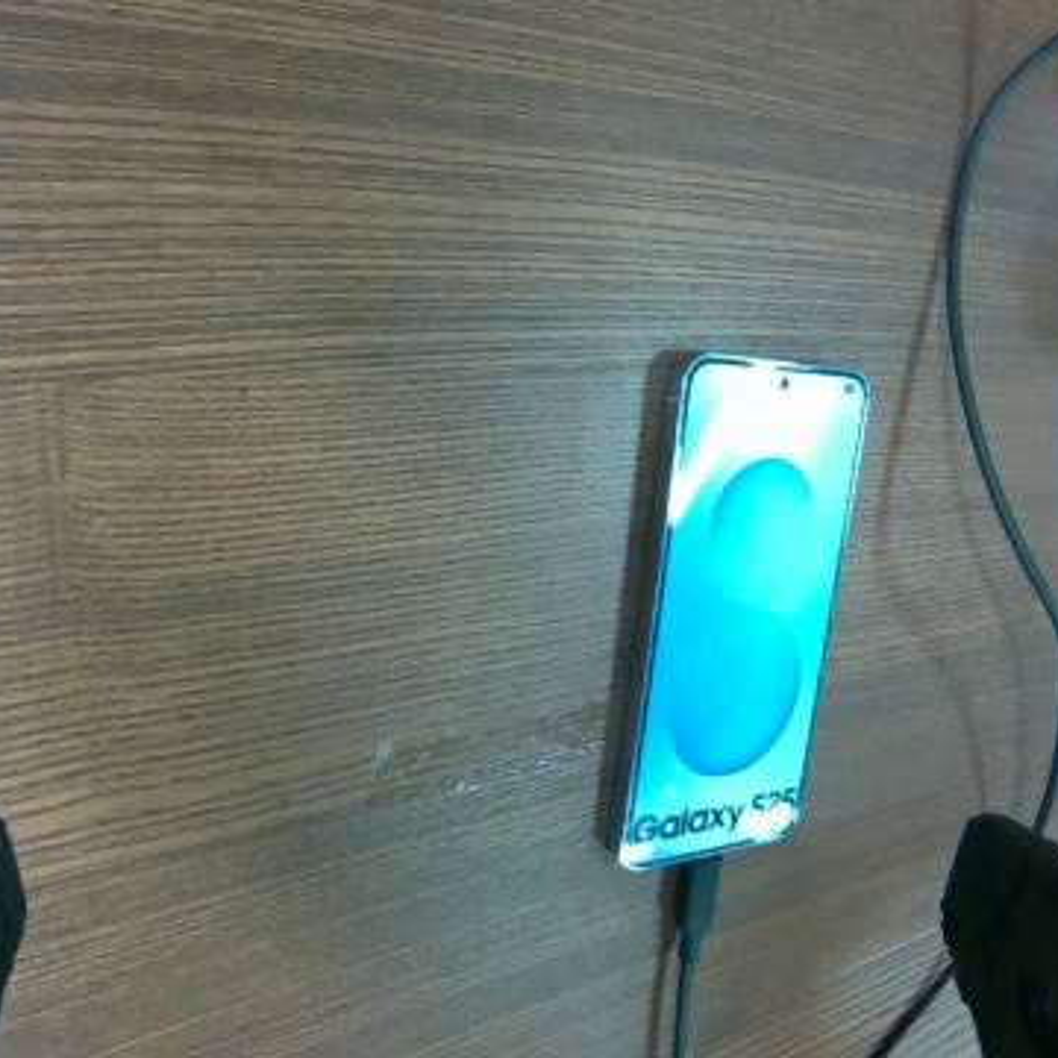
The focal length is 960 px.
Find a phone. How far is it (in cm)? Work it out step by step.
Position in the image: (759, 480)
Edges: (695, 855), (777, 362)
Apparent size = sqrt((777 - 695)^2 + (855 - 362)^2) = 500 px
True size ≈ 14.4 cm
Depth = focal length * true size / apparent size = 960 * 14.4 / 500 = 27.6 cm
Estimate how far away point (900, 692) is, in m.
0.330
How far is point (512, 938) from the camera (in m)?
0.264
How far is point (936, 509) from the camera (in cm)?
32.1
